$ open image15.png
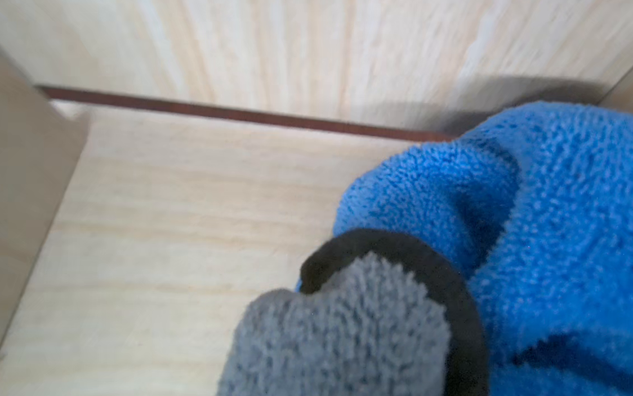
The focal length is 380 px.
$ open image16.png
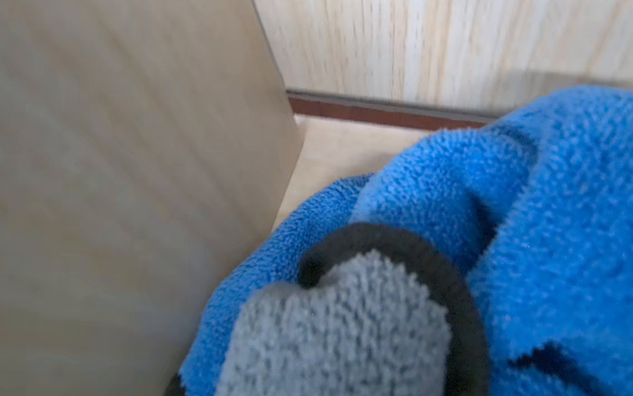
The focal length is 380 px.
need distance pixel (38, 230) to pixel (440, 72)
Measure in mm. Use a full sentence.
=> In the real scene, pixel (38, 230) and pixel (440, 72) are separated by 99 mm, point to point.
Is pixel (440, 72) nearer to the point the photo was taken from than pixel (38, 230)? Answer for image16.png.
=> no
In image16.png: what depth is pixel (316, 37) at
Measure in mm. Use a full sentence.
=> The distance between the camera and pixel (316, 37) comes out to 118 mm.
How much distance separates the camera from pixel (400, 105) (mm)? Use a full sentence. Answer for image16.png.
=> Pixel (400, 105) lies at roughly 129 mm from the camera.
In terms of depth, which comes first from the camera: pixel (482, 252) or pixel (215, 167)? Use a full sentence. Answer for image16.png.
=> Comparing pixel (482, 252) with pixel (215, 167), the nearer to the camera is pixel (482, 252).
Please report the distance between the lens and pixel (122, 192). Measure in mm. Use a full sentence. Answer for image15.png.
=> Measured from the camera, pixel (122, 192) is 155 mm away.
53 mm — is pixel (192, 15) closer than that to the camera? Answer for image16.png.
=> no
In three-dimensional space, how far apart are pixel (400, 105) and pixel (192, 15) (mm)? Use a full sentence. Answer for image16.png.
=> A straight line from pixel (400, 105) to pixel (192, 15) would be 68 mm long.
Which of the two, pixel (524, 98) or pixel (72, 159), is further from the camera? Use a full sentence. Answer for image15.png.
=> Looking at pixel (524, 98) and pixel (72, 159), the one further back is pixel (72, 159).
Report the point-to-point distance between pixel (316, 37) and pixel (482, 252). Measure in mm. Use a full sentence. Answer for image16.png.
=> Going straight from pixel (316, 37) to pixel (482, 252) covers 80 mm.
